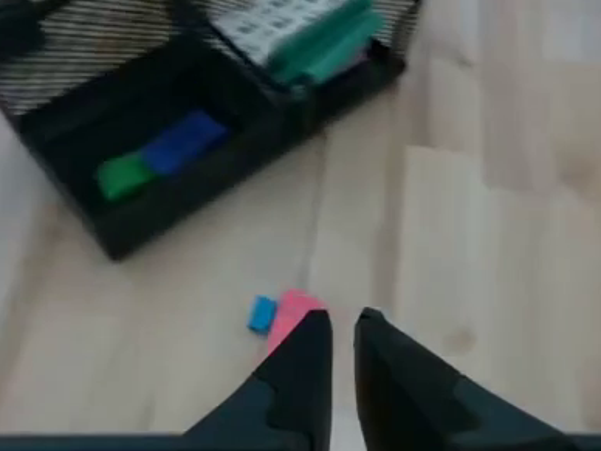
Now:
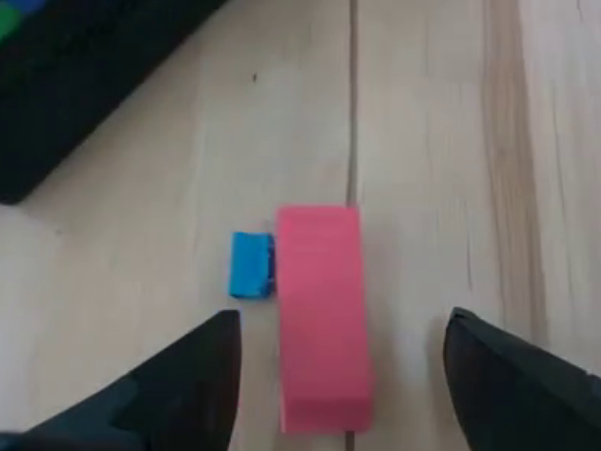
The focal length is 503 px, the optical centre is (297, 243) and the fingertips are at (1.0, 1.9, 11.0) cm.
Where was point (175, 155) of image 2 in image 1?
[212, 252]
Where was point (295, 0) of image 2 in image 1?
[286, 184]
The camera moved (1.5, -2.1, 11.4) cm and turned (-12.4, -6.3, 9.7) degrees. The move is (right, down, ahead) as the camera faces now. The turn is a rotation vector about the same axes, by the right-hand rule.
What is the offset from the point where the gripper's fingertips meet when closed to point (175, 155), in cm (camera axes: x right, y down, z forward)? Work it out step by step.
In image 1: (212, 252)
Lens distortion: small
Without the rotation = (212, 252) rotated by (12.4, 6.3, -9.7) degrees = (261, 153)
Parallax in x = 261 - 175 = 86 px
Pixels from centre = 261 - 297 = -36 px
Depth = (focal length * move right - pixels from centre * move ahead) / parallax = (503 * 1.5 - (-36) * 11.4) / 86 = (754.5 - (-410.4)) / 86 = 1164.9 / 86 = 13.5 cm
Right of the camera = (x - centre x) * depth / focal length = (175 - 297) * 13.5 / 503 = -3.3 cm
Down from the camera = (y - centre y) * depth / focal length = (155 - 243) * 13.5 / 503 = -2.4 cm
Offset = (right, down, depth) - fingertips = (-3.3, -2.4, 13.5) - (1.0, 1.9, 11.0) = (-4.3, -4.3, 2.5) cm
Would closing now pinch that exact spot? no
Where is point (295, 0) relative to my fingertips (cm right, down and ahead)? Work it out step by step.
In image 1: (286, 184)
Lens distortion: small
Without the rotation = (286, 184) rotated by (12.4, 6.3, -9.7) degrees = (322, 67)
Parallax in y = 67 - 0 = 67 px
Pixels from centre = 67 - 243 = -176 px
Depth = (focal length * move down - pixels from centre * move ahead) / parallax = (503 * (-2.1) - (-176) * 11.4) / 67 = (-1056.3 - (-2006.4)) / 67 = 950.1 / 67 = 14.2 cm
Right of the camera = (x - centre x) * depth / focal length = (295 - 297) * 14.2 / 503 = -0.1 cm
Down from the camera = (y - centre y) * depth / focal length = (0 - 243) * 14.2 / 503 = -6.9 cm
Offset = (right, down, depth) - fingertips = (-0.1, -6.9, 14.2) - (1.0, 1.9, 11.0) = (-1.1, -8.8, 3.2) cm
Would closing now pinch that exact spot? no
